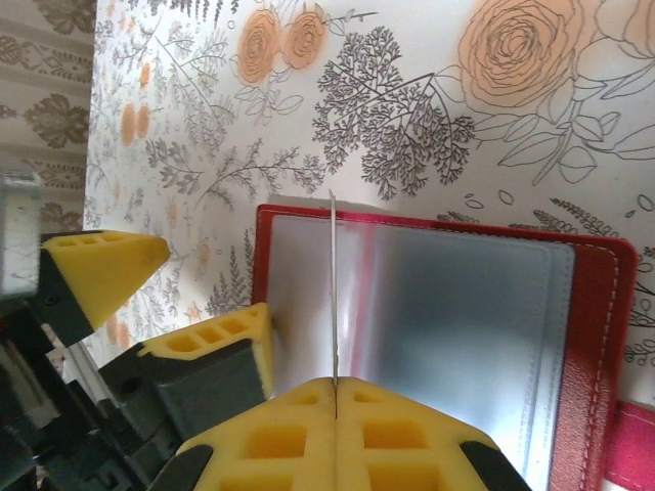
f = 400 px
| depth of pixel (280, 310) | 19.0 cm |
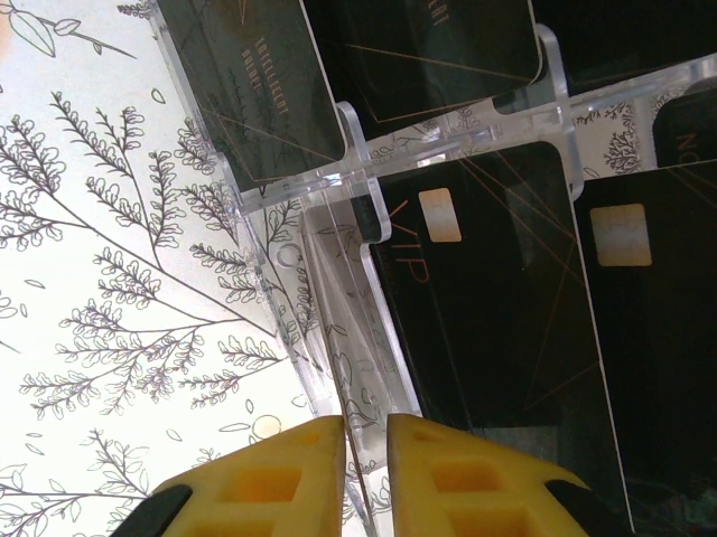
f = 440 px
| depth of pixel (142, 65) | 11.3 cm |
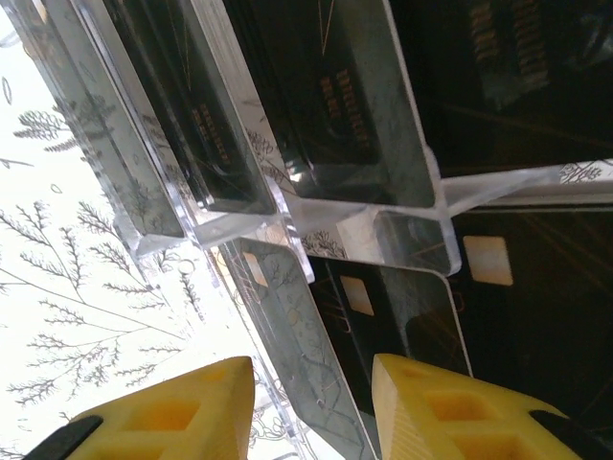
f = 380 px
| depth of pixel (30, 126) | 13.2 cm |
